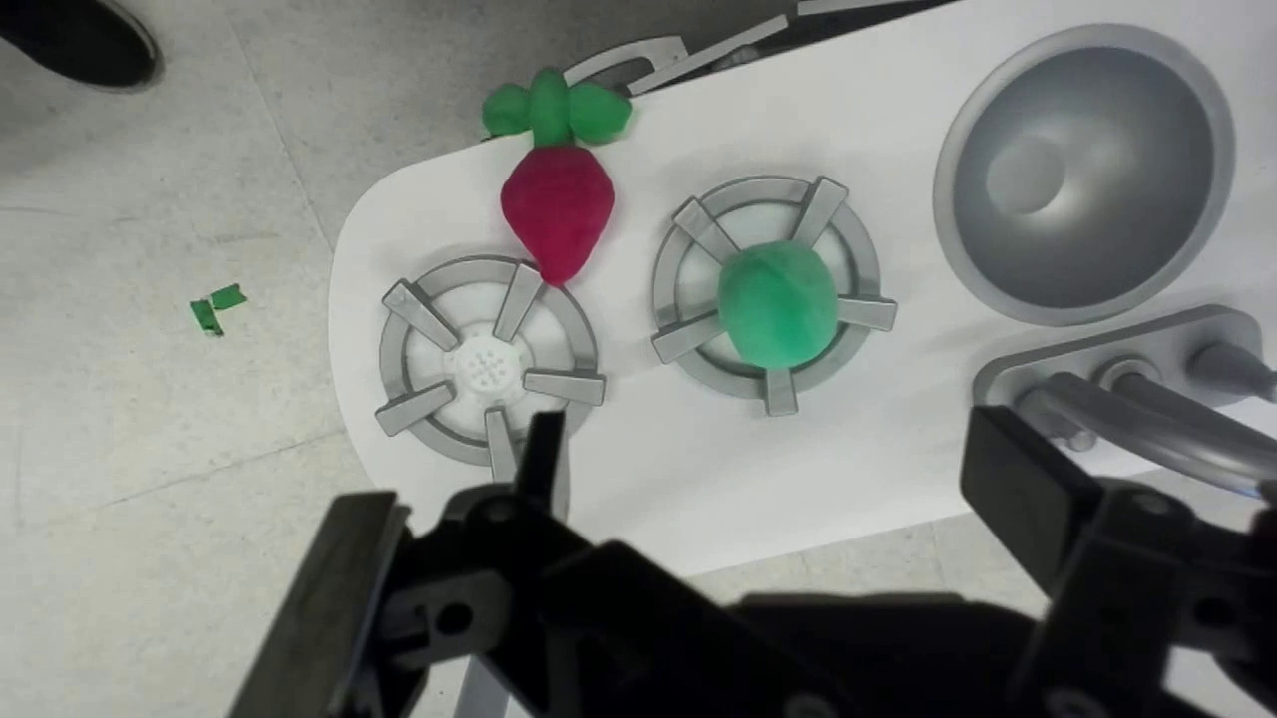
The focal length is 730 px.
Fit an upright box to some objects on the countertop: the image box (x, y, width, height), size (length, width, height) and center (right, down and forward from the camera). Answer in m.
- red plush radish: [484, 69, 147, 217]; [0.105, 0.076, 0.045]; [-0.037, -0.102, 0.394] m

